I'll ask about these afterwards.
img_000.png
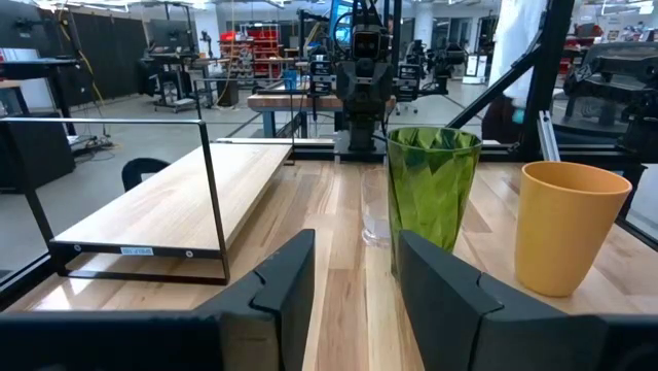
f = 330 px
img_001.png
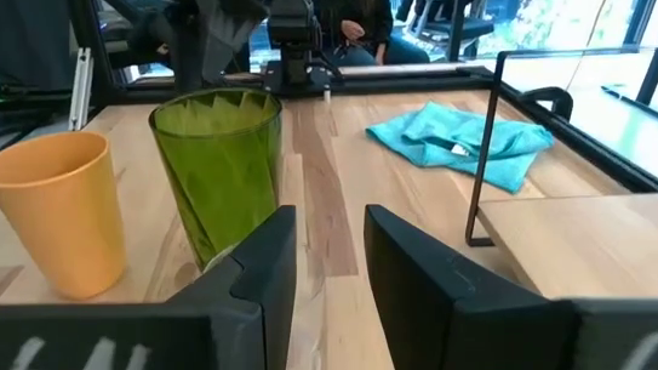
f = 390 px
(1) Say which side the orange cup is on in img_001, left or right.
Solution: left
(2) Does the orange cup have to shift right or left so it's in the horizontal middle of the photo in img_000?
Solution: left
